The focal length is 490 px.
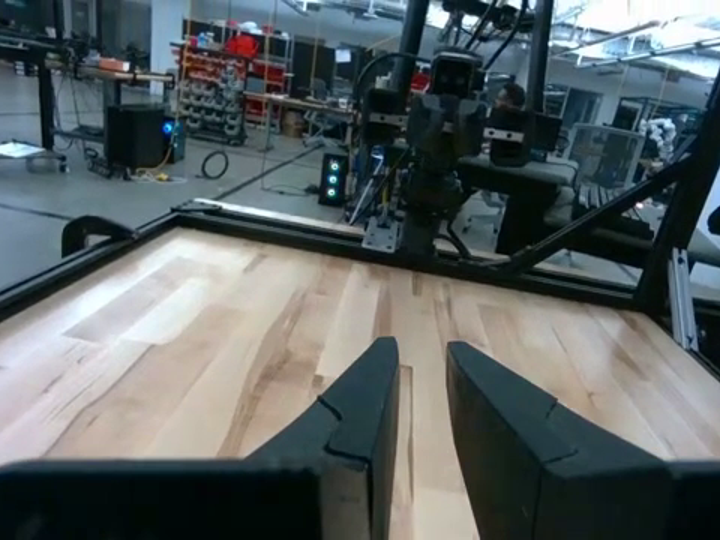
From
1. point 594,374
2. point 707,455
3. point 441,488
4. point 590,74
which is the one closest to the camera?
point 441,488

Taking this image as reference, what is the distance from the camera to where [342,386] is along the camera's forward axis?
8.1 centimetres

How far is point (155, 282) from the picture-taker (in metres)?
0.56

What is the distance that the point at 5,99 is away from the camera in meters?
4.66

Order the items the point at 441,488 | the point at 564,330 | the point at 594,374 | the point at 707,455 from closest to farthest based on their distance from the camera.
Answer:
the point at 441,488, the point at 707,455, the point at 594,374, the point at 564,330

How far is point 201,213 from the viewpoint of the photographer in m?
0.81

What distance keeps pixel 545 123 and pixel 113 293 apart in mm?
602

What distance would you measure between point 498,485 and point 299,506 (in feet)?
0.15

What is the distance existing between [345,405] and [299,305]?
499 mm

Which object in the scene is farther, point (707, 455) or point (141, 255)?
point (141, 255)

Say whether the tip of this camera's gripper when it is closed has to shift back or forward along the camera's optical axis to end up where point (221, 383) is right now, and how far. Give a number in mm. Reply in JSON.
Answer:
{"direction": "forward", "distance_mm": 289}

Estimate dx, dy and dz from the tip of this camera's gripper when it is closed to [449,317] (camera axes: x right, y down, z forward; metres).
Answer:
(0.096, 0.038, 0.490)

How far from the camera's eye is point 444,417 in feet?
1.30

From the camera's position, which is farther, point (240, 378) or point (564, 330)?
point (564, 330)

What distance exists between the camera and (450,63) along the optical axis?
55.8cm

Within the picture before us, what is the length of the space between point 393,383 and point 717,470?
54 millimetres

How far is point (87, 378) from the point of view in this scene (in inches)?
14.79

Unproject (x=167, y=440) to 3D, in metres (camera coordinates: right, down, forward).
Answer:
(-0.128, 0.114, 0.327)

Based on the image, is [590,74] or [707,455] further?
[590,74]

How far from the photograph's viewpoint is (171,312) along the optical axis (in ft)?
1.65

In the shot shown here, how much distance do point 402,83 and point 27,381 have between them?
528mm

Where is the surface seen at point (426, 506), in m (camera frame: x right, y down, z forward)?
(0.042, 0.150, 0.304)

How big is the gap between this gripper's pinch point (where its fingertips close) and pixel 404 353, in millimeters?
392

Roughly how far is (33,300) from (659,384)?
64.3 cm

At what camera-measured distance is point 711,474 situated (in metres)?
0.03

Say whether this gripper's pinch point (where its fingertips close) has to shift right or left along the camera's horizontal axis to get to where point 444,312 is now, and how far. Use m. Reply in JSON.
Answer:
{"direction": "right", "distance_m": 0.093}

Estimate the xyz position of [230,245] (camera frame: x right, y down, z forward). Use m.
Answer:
(-0.193, -0.037, 0.734)
